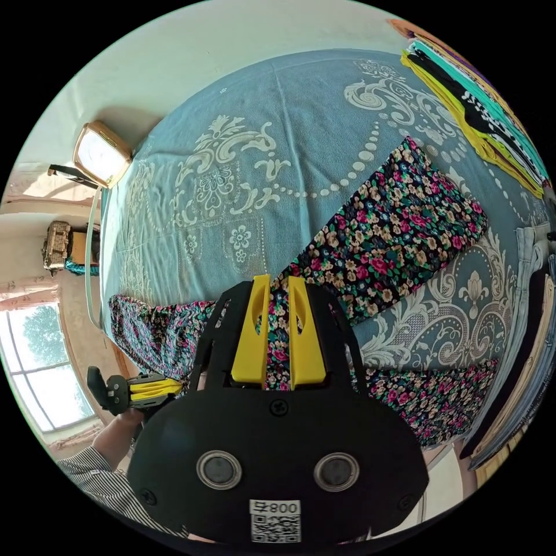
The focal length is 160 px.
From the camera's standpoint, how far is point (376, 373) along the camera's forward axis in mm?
119

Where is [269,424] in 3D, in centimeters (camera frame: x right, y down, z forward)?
(-0.3, 4.4, 3.9)

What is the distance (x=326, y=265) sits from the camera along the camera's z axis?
0.13 meters

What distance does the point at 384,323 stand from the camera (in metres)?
0.12

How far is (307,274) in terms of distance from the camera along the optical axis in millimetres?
135

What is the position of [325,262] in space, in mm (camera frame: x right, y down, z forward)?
(37, -16, 128)

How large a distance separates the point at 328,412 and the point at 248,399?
0.03m

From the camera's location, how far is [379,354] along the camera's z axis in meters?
0.12

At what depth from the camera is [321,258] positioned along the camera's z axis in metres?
0.13

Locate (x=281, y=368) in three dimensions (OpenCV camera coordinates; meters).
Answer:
(0.002, 0.085, 0.150)

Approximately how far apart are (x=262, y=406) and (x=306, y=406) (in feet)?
0.05

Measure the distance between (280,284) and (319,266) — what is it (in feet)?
0.12

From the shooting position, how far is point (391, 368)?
11.5 centimetres

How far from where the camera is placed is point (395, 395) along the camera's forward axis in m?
0.10

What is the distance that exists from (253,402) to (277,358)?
0.11 m

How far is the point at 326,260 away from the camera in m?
0.13
